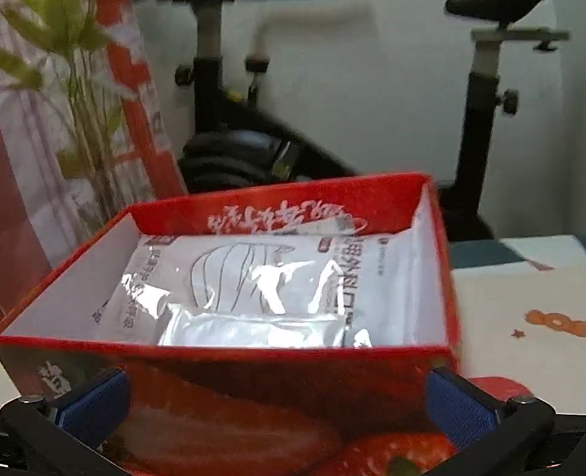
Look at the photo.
Is the separation between pixel column 27, row 412 and the camera under 200 millimeters? Reply YES or NO. Answer: YES
distance from camera to pixel column 361, row 406? Reply in plain English. Answer: 202 millimeters.
For this image, determine the depth of pixel column 50, row 196. Reply in plain English. Answer: Depth: 618 millimeters.
Pixel column 392, row 210 vs pixel column 82, row 223: is the first one farther from the camera? Reply YES or NO. Answer: NO
How far away does pixel column 65, row 346 sit from the point where this was shot? Reply in plain English. Answer: Estimated at 235 millimeters.
